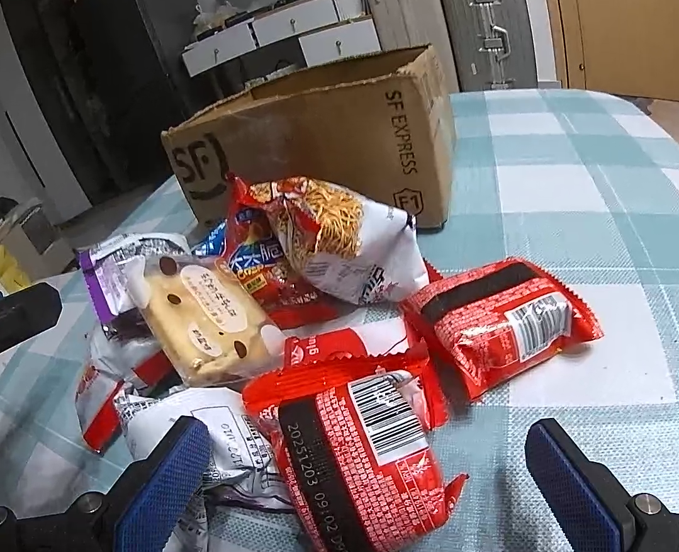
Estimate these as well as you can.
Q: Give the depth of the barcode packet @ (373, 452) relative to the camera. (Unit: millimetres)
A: The camera is 104 millimetres from the barcode packet @ (373, 452).
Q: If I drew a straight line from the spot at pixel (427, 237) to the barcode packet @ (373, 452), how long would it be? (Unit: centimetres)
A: That's roughly 15.8 centimetres.
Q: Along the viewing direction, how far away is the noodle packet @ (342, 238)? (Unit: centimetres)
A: That's 15.8 centimetres.
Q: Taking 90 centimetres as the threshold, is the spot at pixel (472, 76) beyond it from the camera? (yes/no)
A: Yes
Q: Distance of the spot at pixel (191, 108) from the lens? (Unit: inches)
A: Its depth is about 71.7 inches.
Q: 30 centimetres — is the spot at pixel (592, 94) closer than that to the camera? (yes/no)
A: No
